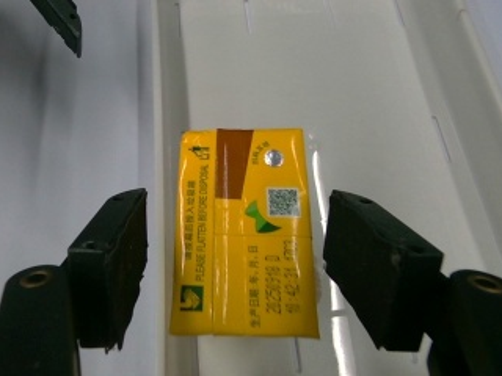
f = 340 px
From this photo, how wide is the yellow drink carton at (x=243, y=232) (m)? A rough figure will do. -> approximately 0.04 metres
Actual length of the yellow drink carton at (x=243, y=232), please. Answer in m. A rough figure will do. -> approximately 0.06 metres
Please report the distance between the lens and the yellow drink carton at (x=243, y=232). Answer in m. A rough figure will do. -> approximately 0.10 metres
